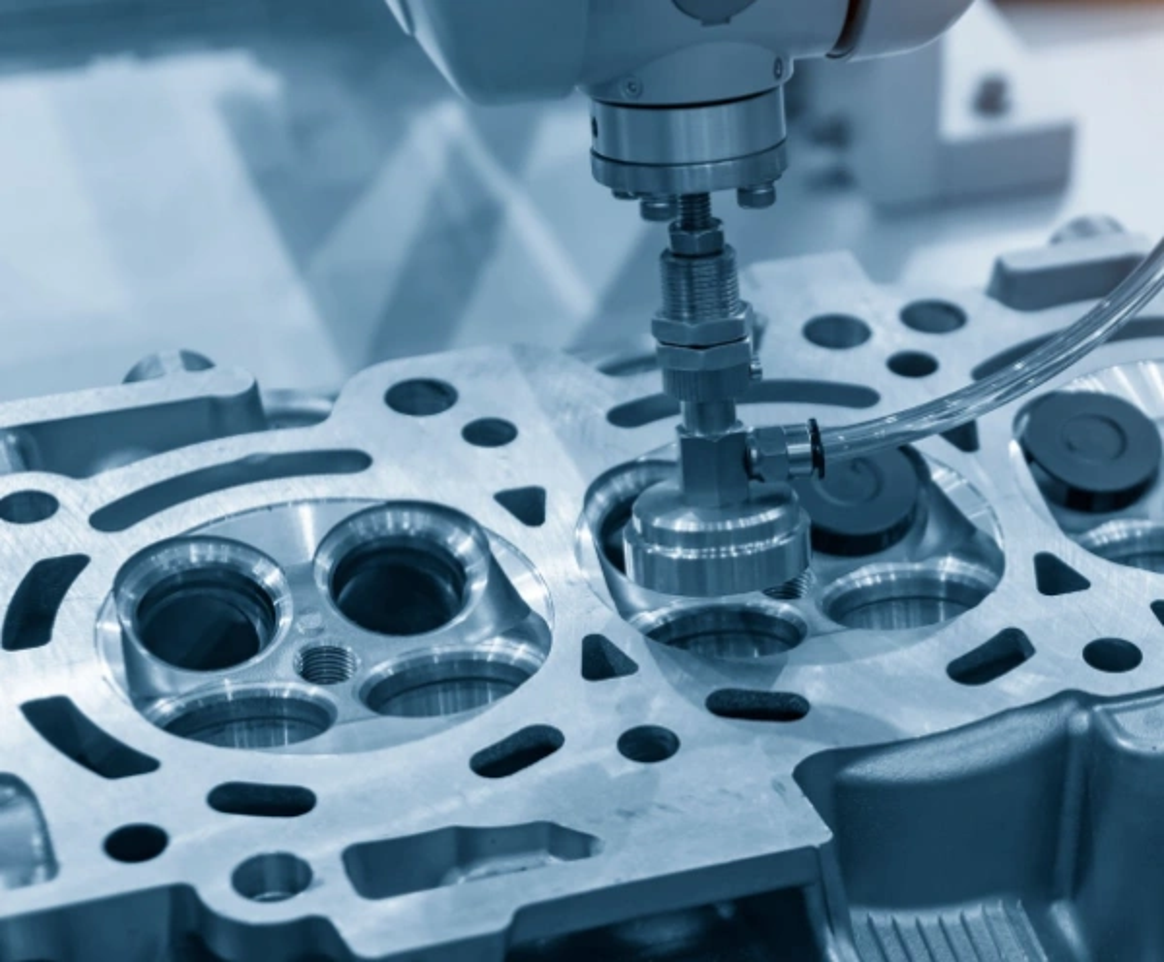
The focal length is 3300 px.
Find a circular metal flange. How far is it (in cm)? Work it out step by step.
Position in the image: (691, 146)
Opposite edges: (592, 152), (784, 140)
Size in the image = √((784 − 592)² + (152 − 140)²) = 192 px
Actual size ≈ 3.7 cm
Depth = focal length × actual size / size in the image = 3300 × 3.7 / 192 = 63.6 cm
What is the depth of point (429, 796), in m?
0.640
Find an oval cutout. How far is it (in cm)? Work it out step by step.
Position in the image: (757, 705)
Opposite edges: (705, 703), (808, 708)
Size in the image = √((808 − 705)² + (708 − 703)²) = 103 px
Actual size ≈ 2.1 cm
Depth = focal length × actual size / size in the image = 3300 × 2.1 / 103 = 67.3 cm
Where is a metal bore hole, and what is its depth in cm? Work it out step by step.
Position in the image: (452, 681)
Opposite edges: (365, 703), (544, 660)
Size in the image = √((544 − 365)² + (703 − 660)²) = 184 px
Actual size ≈ 3.9 cm
Depth = focal length × actual size / size in the image = 3300 × 3.9 / 184 = 69.9 cm
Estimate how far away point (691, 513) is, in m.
0.672
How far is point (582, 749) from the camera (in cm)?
65.0
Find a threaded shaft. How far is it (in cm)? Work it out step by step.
Position in the image: (701, 286)
Opposite edges: (664, 291), (738, 282)
Size in the image = √((738 − 664)² + (291 − 282)²) = 75 px
Actual size ≈ 1.5 cm
Depth = focal length × actual size / size in the image = 3300 × 1.5 / 75 = 66.0 cm
